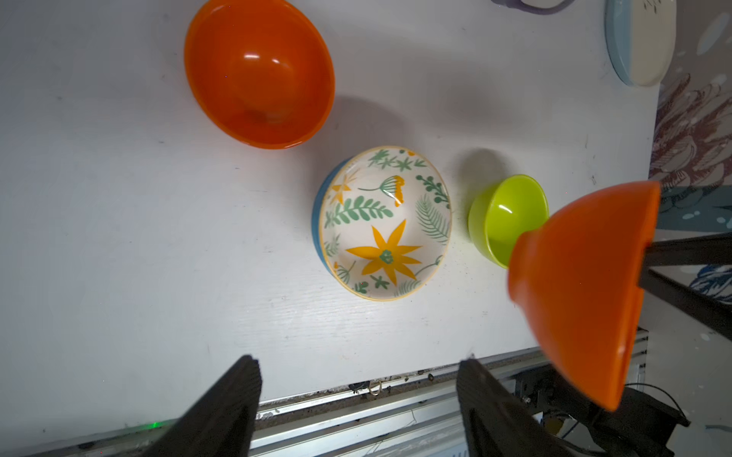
- the point at (467, 233) distance from viewpoint: 0.362 meters
- the point at (572, 40) range from camera: 0.414 meters
- depth gap the point at (260, 221) vs the point at (201, 15): 0.078 meters
